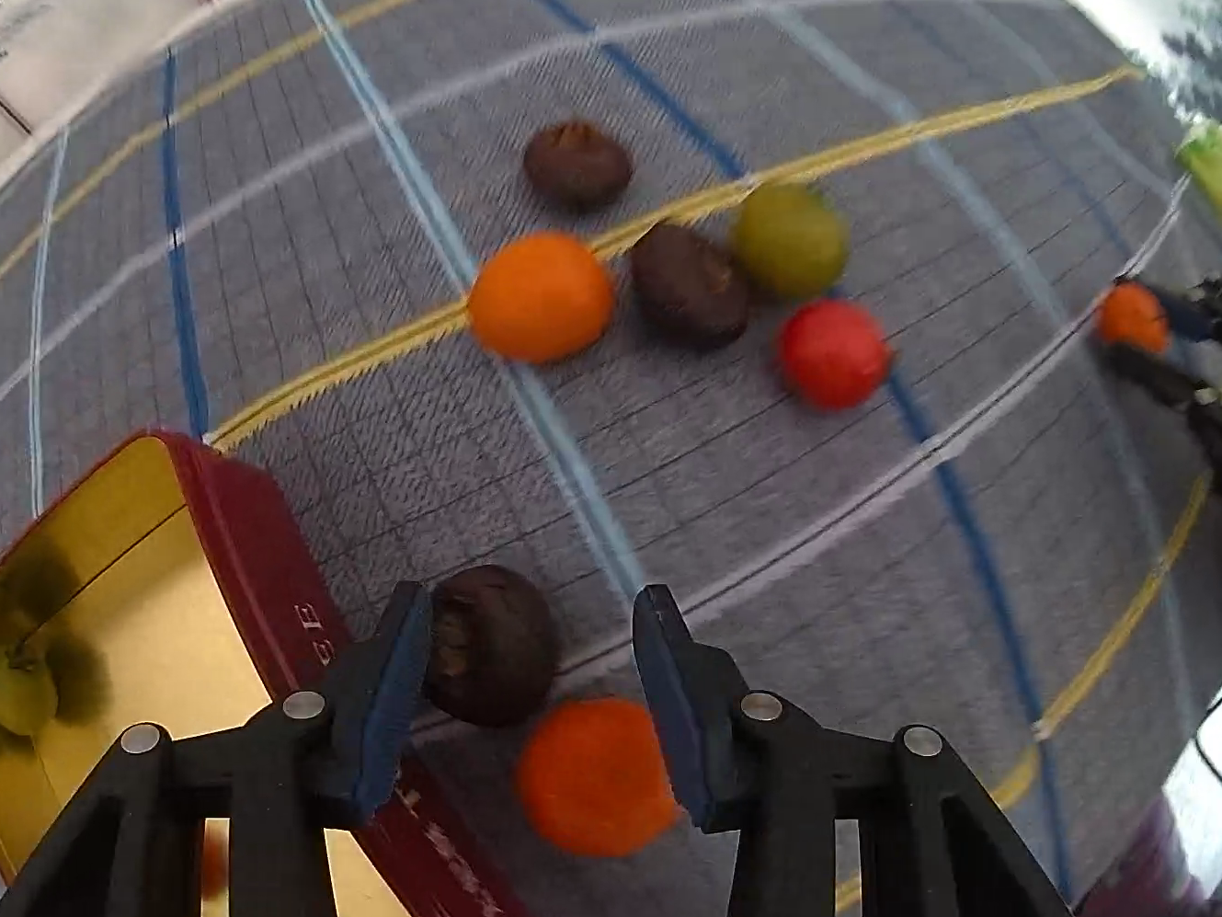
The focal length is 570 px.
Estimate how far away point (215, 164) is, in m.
0.213
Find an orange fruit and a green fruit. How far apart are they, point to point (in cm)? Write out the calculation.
Orange fruit: at (539, 302), depth ≈ 14.3 cm
Green fruit: at (790, 240), depth ≈ 13.7 cm
Difference in the image plane ≈ 7.2 cm
Depth difference = 14.3 - 13.7 = 0.6 cm
Straight-line distance = sqrt(difference in the image plane^2 + depth difference^2) = sqrt(7.2^2 + 0.6^2) = 7.2 cm
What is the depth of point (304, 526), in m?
0.161
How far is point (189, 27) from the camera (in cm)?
27.2
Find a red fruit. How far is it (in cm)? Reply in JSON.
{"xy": [830, 343], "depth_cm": 13.2}
